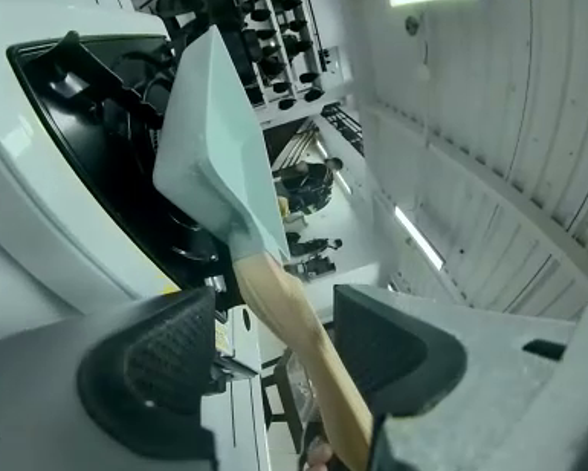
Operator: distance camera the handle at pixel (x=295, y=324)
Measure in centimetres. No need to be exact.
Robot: 11 centimetres
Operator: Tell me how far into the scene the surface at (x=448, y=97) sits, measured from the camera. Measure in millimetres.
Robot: 1918 millimetres
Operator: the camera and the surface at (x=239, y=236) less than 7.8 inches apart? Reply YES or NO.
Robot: YES
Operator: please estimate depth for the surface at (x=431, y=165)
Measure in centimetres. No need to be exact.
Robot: 275 centimetres
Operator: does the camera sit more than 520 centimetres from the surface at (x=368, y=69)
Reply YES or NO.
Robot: NO
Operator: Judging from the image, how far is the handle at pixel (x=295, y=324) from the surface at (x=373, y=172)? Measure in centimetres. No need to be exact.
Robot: 461 centimetres
